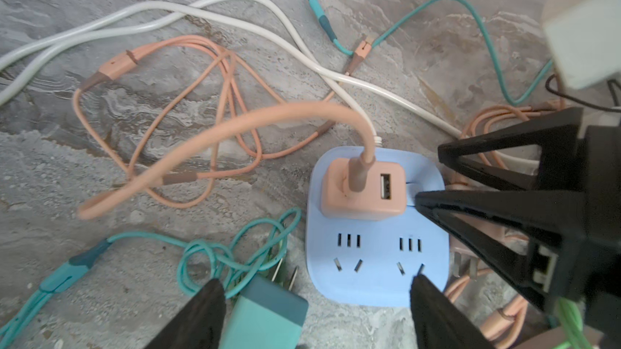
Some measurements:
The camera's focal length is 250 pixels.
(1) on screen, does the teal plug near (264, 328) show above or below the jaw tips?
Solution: Below.
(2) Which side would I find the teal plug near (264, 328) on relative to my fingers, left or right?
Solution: Left.
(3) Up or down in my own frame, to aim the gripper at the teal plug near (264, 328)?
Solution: Down.
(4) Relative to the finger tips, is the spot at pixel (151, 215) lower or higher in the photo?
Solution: Higher.
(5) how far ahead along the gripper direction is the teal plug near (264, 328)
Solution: Approximately 23mm.
